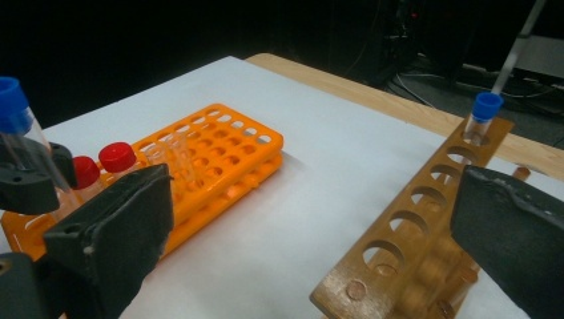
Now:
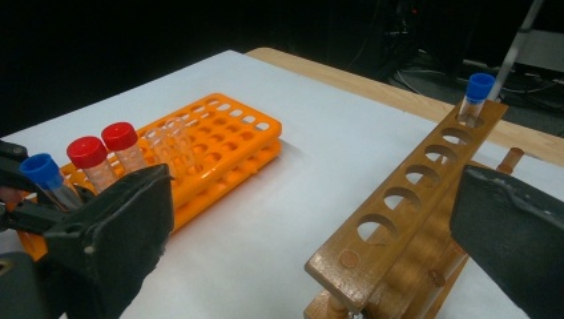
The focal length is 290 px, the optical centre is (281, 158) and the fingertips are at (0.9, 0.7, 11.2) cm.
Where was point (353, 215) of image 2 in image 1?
[359, 241]
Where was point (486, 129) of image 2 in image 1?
[491, 148]
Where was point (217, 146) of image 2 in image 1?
[218, 160]
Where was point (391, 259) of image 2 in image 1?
[398, 291]
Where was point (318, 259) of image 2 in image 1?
[324, 289]
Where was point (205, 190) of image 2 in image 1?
[206, 206]
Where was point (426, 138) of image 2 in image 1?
[431, 158]
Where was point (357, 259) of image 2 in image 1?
[363, 290]
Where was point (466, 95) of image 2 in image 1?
[472, 113]
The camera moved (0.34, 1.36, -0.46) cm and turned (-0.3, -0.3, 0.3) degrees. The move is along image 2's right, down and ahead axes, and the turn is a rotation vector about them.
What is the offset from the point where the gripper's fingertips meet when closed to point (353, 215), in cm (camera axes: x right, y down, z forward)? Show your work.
Match in image 1: (359, 241)
Lens distortion: small
Without the rotation = (359, 241) rotated by (0.3, 0.3, -0.3) degrees = (361, 239)
Shift in y = 239 - 215 = 24 px
Pixels from centre = 239 - 158 = 81 px
Depth = (focal length · move down - pixels from centre · move ahead) / shift = (290 · 1.36 - 81 · (-0.46)) / 24 = (394.4 - (-37.26)) / 24 = 431.66 / 24 = 18.0 cm
Right of the camera = (x - centre x) · depth / focal length = (353 - 281) · 18.0 / 290 = 4.5 cm
Down from the camera = (y - centre y) · depth / focal length = (215 - 158) · 18.0 / 290 = 3.5 cm
Offset = (right, down, depth) - fingertips = (4.5, 3.5, 18.0) - (0.9, 0.7, 11.2) = (3.6, 2.8, 6.8) cm
If I closed now, would that point be between the fingertips? no
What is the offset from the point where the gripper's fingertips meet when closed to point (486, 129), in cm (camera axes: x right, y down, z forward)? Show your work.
Match in image 1: (491, 148)
Lens distortion: small
Without the rotation = (491, 148) rotated by (0.3, 0.3, -0.3) degrees = (493, 145)
Shift in y = 145 - 129 = 16 px
Pixels from centre = 145 - 158 = -13 px
Depth = (focal length · move down - pixels from centre · move ahead) / shift = (290 · 1.36 - (-13) · (-0.46)) / 16 = (394.4 - 5.98) / 16 = 388.42 / 16 = 24.3 cm
Right of the camera ≈ 17.4 cm
Down from the camera ≈ -2.5 cm
Offset = (right, down, depth) - fingertips = (17.4, -2.5, 24.3) - (0.9, 0.7, 11.2) = (16.5, -3.2, 13.1) cm
If I closed now, would that point be between the fingertips? no
